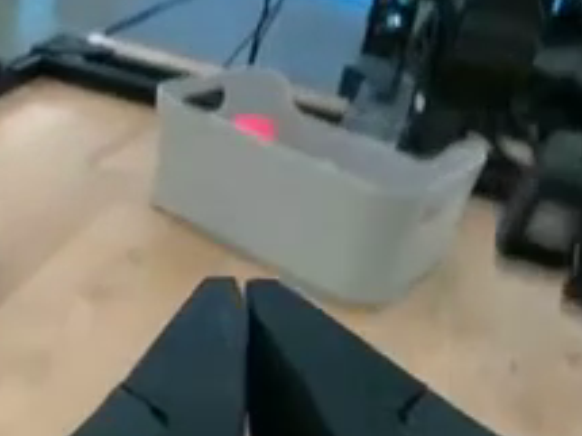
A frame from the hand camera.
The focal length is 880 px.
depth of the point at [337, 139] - 65.4 cm.
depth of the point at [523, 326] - 58.1 cm.
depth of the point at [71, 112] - 73.6 cm.
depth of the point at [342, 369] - 8.2 cm.
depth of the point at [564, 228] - 35.2 cm.
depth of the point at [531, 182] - 34.2 cm.
